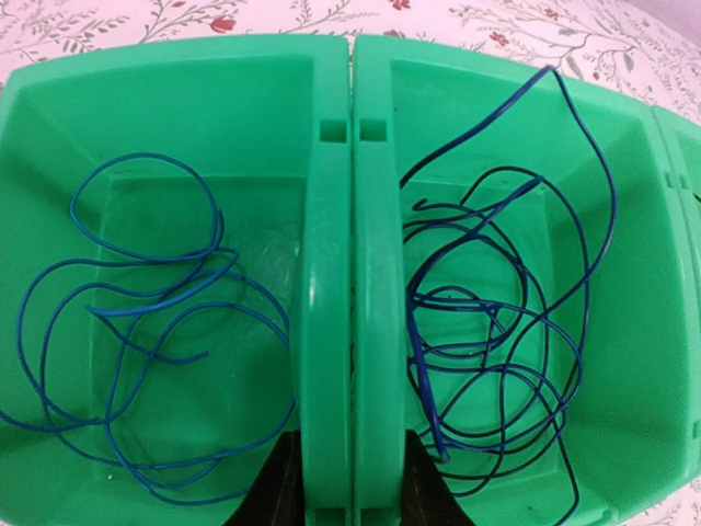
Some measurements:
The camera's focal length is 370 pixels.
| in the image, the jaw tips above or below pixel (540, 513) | above |
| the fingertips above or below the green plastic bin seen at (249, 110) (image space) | below |
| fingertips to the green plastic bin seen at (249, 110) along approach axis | 6.0 cm |
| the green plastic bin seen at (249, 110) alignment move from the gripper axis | 3.2 cm left, 8.2 cm up |
